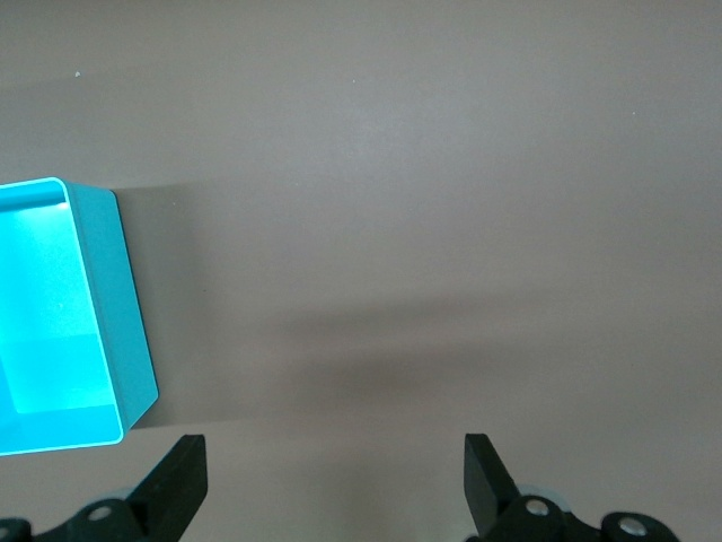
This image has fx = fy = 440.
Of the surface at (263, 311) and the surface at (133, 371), the surface at (133, 371) is higher.
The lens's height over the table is 56.2 centimetres.
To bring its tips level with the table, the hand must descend 41.2 centimetres.
